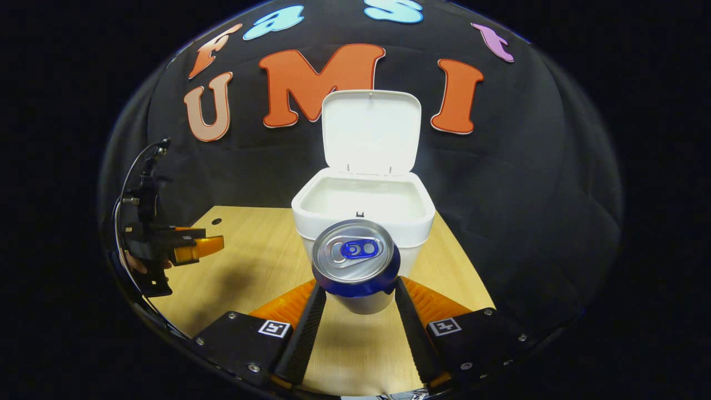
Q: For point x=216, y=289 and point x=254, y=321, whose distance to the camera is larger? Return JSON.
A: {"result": "point x=216, y=289"}
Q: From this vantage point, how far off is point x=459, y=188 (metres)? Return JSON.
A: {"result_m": 0.476}
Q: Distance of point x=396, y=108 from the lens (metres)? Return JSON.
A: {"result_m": 0.253}
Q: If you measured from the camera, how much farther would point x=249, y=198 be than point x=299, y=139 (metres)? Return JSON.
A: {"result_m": 0.162}
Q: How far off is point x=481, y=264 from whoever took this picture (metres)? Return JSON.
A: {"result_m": 0.577}
